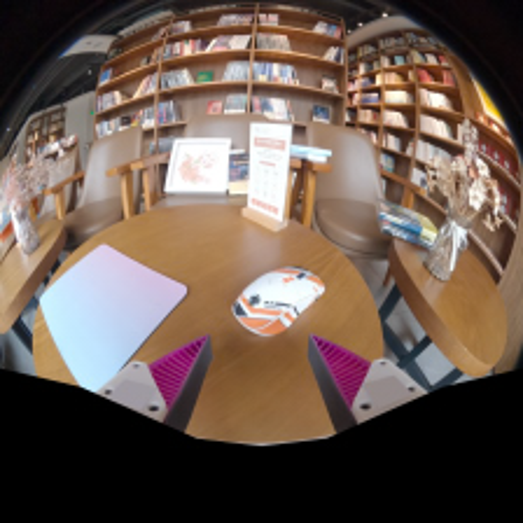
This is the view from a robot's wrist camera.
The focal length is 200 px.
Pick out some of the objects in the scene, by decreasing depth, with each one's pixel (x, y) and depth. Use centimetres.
- book: [213, 106], 150.9 cm
- book: [321, 113], 147.6 cm
- book: [234, 103], 134.5 cm
- brown leather chair: [346, 197], 95.8 cm
- brown leather chair: [234, 127], 85.5 cm
- white framed picture: [197, 164], 84.0 cm
- book: [386, 225], 44.9 cm
- book: [412, 220], 44.4 cm
- white sign stand: [267, 204], 41.4 cm
- white orange computer mouse: [272, 302], 21.6 cm

